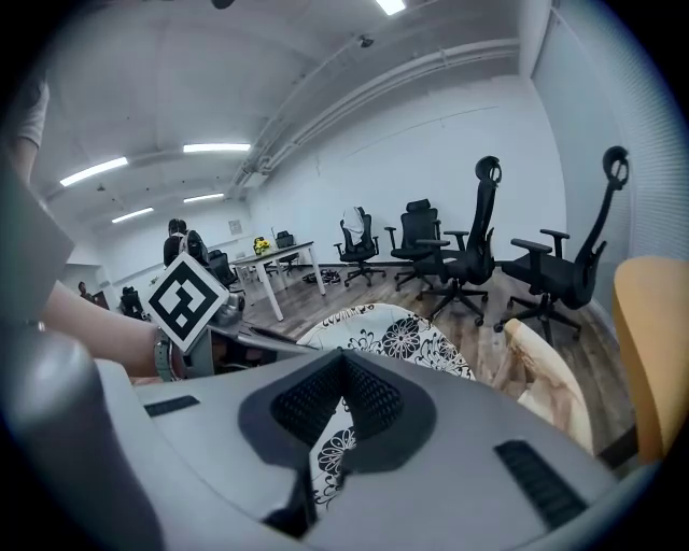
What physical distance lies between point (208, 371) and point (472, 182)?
2.588 meters

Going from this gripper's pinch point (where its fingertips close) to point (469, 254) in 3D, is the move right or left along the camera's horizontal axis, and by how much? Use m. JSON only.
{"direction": "right", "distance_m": 0.803}

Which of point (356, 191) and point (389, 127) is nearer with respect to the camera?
point (389, 127)

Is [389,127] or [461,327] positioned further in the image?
[389,127]

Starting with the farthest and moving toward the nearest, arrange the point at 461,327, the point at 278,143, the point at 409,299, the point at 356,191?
1. the point at 278,143
2. the point at 356,191
3. the point at 409,299
4. the point at 461,327

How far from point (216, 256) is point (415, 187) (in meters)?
3.936

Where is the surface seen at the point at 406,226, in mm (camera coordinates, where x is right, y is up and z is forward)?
(840, 622, 2108)

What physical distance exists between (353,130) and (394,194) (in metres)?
1.382

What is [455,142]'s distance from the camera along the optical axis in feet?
4.972

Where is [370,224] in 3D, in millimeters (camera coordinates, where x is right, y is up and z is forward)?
(409, 757, 2511)

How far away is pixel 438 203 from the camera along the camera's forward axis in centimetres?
197.9

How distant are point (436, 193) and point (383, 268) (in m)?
1.450

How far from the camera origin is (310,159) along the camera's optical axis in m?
3.067

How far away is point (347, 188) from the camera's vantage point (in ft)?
9.163

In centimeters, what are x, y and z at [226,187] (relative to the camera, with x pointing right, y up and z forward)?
(-382.8, 272.0, 422.4)

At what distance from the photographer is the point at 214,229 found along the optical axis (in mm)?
4647

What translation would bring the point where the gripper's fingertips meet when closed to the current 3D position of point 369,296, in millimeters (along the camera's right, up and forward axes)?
(294, -235, 1761)

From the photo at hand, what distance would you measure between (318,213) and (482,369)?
3.602 metres

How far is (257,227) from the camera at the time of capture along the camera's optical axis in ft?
18.363

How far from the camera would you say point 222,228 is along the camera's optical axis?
481.6 cm

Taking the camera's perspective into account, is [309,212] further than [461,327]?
Yes

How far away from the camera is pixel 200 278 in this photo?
0.113 metres

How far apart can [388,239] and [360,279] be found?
2.748 ft

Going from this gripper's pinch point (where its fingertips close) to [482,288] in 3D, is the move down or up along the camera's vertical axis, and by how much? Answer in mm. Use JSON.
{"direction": "down", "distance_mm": 123}

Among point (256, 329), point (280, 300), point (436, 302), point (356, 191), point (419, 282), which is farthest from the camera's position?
point (356, 191)

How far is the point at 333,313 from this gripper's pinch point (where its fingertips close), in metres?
1.624

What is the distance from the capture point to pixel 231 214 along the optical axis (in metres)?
4.993
